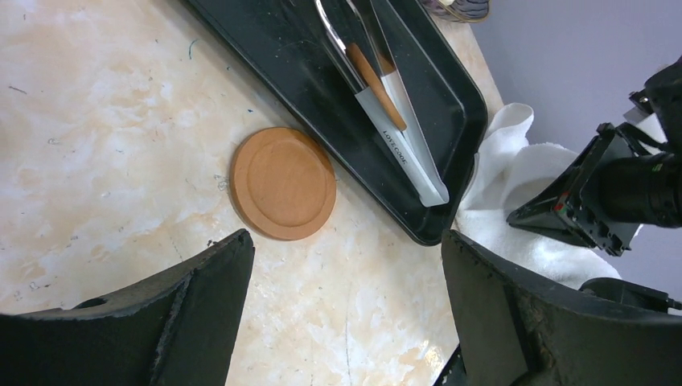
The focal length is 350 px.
the black tray located at [269, 28] lateral position vs fingertips = 66 millimetres to the left
the wooden coaster located at [282, 181] L/R = left
tool tip to the white towel located at [519, 166] = 343 millimetres
fingertip plane to the wooden coaster located at [282, 181] = 99 millimetres
